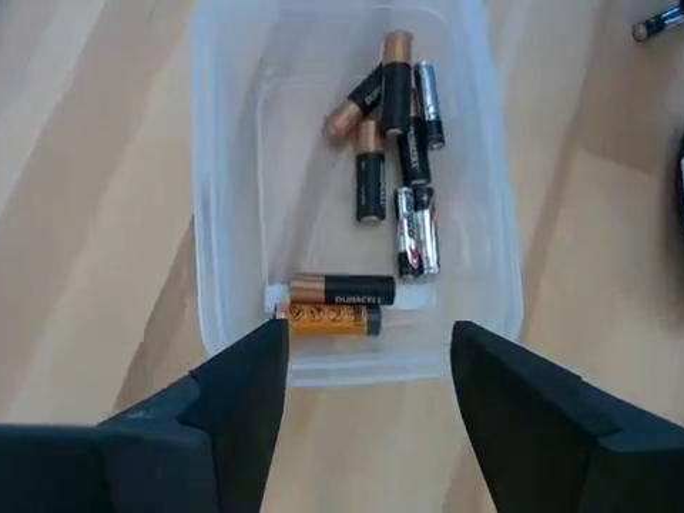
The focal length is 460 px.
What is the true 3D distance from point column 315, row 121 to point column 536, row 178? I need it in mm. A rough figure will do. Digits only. 116
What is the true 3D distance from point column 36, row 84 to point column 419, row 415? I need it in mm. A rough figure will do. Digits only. 251
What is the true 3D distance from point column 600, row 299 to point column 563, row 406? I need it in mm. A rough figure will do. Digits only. 187
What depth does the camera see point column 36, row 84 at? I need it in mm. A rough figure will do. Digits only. 230
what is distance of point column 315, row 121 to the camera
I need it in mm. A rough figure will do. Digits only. 236
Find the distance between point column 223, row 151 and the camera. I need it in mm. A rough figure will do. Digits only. 230
